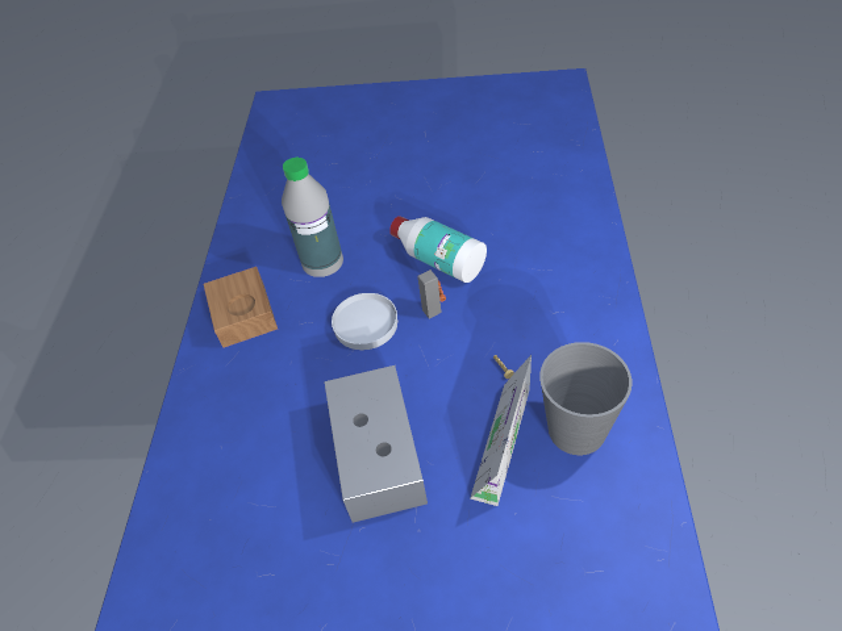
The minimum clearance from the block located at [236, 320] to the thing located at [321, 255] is 5.9 cm.
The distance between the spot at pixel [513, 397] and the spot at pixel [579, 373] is 7.7 cm.
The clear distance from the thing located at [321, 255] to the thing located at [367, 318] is 6.5 cm.
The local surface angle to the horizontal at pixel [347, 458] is 0°.
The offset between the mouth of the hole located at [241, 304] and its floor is 0.7 cm.
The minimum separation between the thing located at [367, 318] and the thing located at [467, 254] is 7.5 cm.
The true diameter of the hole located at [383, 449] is 1.7 cm.
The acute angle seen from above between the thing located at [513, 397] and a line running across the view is 72°.
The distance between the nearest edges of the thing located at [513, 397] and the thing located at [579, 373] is 2.2 cm.
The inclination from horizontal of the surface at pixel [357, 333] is 0°.
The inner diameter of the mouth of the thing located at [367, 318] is 8.3 cm.
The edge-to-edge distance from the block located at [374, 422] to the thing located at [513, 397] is 4.6 cm.
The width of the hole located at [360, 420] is 1.7 cm.
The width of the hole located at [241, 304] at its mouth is 3.7 cm.
